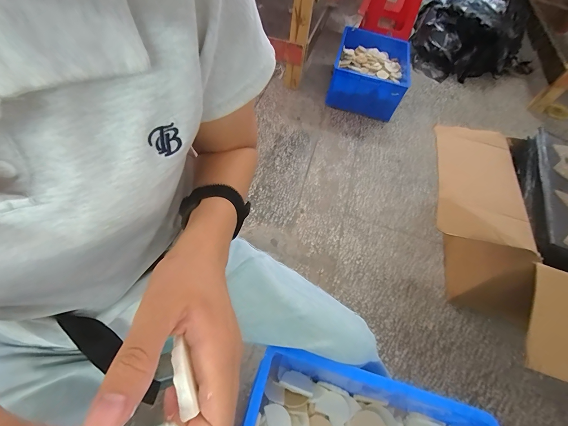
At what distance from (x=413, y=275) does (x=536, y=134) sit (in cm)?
61.5

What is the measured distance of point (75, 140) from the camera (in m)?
0.160

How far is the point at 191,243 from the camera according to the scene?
19.6cm

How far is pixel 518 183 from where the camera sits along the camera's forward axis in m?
0.839

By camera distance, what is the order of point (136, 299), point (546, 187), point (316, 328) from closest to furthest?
point (136, 299)
point (316, 328)
point (546, 187)

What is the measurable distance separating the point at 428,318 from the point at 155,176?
1.052 meters

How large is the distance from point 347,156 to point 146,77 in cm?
130.6

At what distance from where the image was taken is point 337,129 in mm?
1480

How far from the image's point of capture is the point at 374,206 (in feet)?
3.994

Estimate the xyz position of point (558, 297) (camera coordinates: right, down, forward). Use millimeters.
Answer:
(672, 206, 680)

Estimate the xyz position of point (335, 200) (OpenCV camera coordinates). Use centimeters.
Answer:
(23.0, -5.5, 123.4)

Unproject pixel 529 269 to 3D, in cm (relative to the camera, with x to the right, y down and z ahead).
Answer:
(62.9, 14.5, 71.1)

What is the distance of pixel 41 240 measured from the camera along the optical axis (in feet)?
0.590

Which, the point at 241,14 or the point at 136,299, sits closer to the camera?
the point at 241,14

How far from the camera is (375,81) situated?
143.0cm

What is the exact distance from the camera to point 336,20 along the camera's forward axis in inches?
83.05

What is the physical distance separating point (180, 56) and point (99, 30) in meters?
0.039

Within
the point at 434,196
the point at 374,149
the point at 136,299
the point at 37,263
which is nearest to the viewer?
the point at 37,263

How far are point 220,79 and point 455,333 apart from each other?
111.7 cm

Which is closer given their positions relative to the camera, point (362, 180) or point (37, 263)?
point (37, 263)

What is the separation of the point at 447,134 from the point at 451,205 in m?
0.314

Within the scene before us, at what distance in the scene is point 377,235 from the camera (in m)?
1.150

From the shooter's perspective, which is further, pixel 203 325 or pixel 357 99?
pixel 357 99
